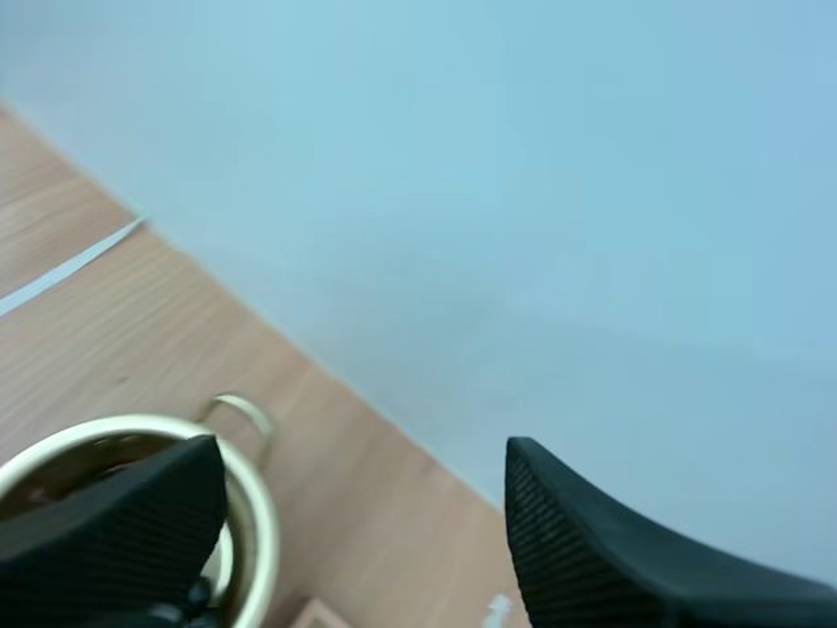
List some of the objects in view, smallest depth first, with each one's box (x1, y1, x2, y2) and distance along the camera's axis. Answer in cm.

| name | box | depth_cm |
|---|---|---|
| white plastic piece | [201, 523, 234, 604] | 29.7 |
| beige metal pot | [0, 394, 280, 628] | 29.9 |
| white plastic piece | [0, 218, 144, 317] | 40.3 |

